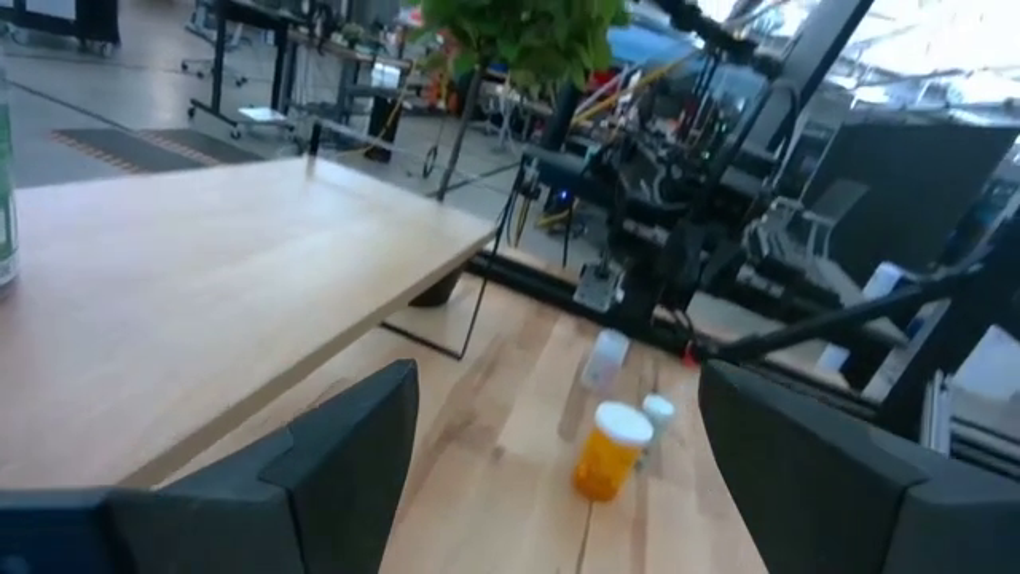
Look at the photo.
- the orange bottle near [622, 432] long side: 3.1 inches.
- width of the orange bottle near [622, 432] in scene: 1.5 inches.
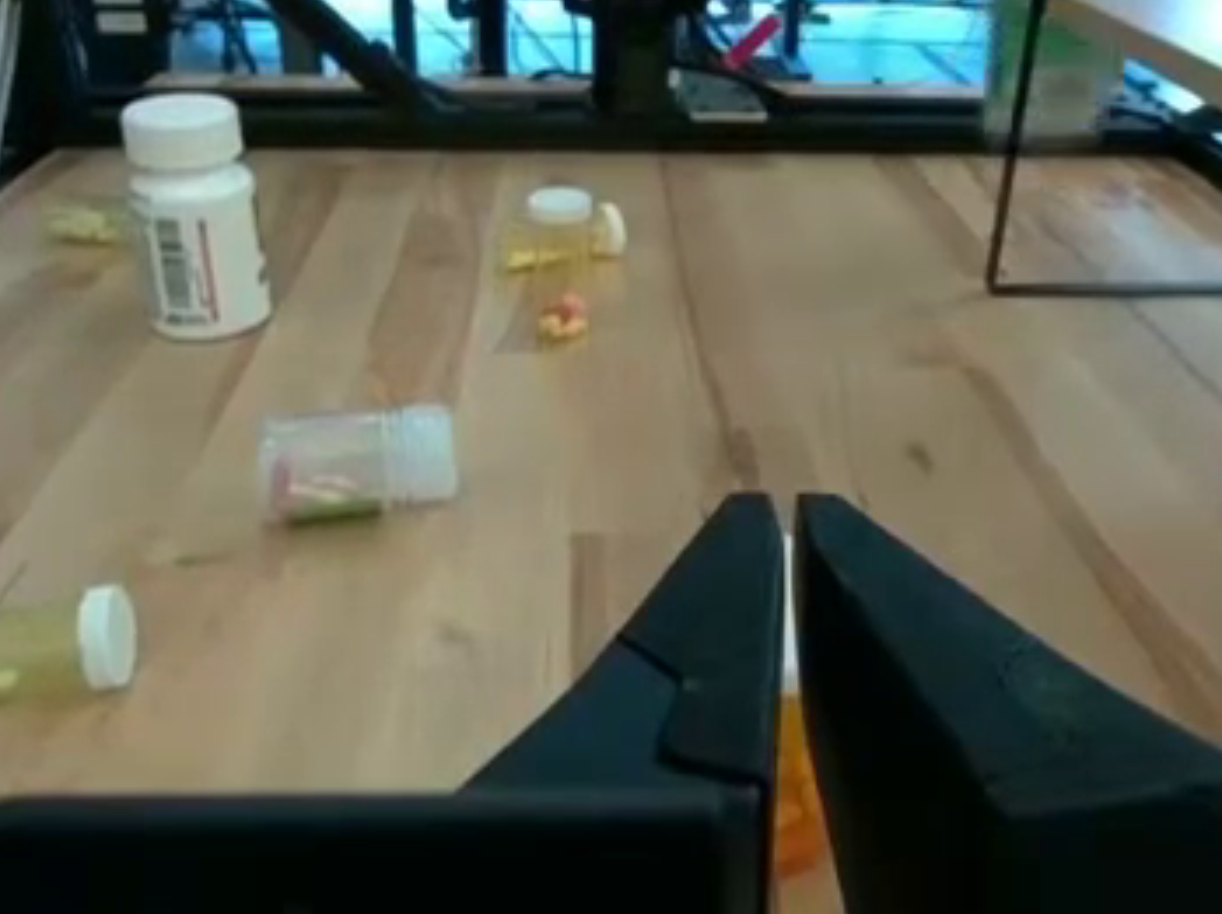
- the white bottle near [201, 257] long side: 4.0 inches.
